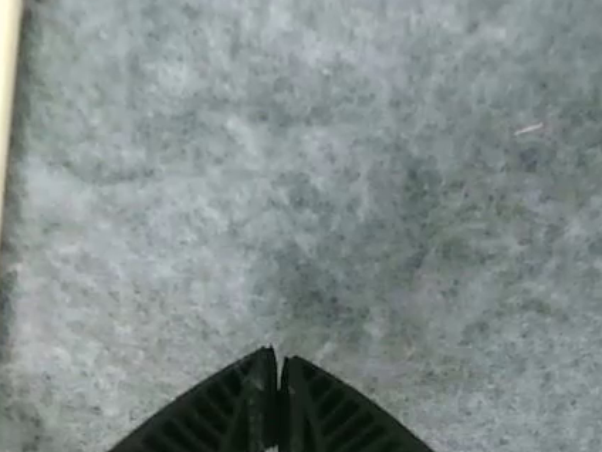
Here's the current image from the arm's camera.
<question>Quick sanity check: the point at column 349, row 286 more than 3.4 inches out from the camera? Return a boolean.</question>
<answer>True</answer>
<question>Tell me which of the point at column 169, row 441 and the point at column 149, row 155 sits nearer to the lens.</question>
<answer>point at column 169, row 441</answer>
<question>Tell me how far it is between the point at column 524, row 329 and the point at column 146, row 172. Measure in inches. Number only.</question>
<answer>3</answer>
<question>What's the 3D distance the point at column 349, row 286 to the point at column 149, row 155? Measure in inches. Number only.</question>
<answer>2</answer>
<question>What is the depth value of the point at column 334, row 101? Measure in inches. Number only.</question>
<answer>5</answer>
